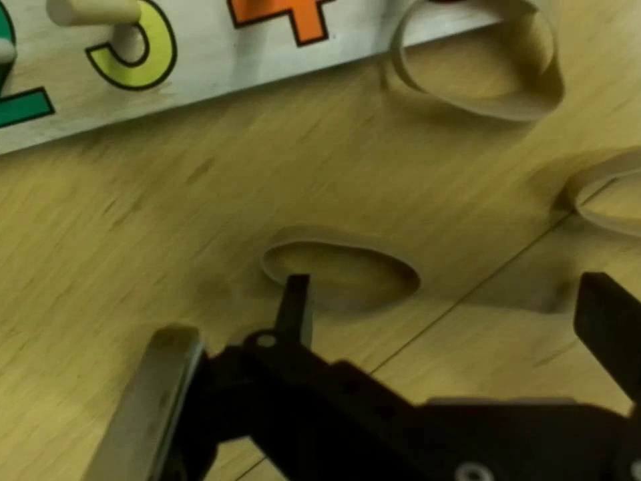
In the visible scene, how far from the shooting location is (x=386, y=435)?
0.077m

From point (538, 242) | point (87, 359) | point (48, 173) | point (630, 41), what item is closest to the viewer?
point (630, 41)

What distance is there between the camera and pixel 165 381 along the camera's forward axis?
103 millimetres

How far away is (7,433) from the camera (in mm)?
235

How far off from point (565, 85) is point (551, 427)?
3.86 inches

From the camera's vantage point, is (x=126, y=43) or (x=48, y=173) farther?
(x=48, y=173)

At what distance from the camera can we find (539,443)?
7.9 cm

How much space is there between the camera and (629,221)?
0.485ft

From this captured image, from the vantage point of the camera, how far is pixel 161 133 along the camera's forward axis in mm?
162

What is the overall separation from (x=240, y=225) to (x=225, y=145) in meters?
0.028

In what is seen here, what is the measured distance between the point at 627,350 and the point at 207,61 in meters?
0.137

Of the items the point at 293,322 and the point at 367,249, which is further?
the point at 367,249

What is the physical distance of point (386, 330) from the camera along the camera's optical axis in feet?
0.585

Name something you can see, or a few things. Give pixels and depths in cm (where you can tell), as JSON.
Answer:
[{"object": "wooden number board", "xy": [199, 74], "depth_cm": 14.1}, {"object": "tan ring-shaped band", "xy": [354, 302]}]

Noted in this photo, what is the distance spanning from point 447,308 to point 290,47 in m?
0.100

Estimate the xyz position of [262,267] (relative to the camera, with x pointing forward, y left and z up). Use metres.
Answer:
(0.176, 0.021, -0.010)

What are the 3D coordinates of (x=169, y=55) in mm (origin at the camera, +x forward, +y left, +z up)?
(140, 42, 52)

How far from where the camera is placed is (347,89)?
0.147m
